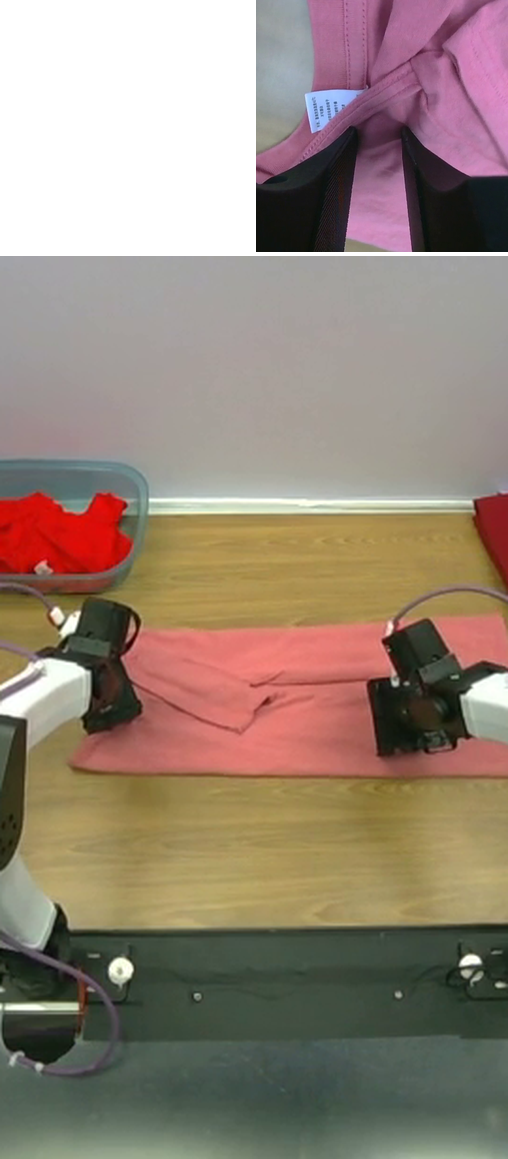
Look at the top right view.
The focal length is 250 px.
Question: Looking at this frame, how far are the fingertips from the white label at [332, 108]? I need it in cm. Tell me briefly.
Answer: 3.0 cm in a straight line.

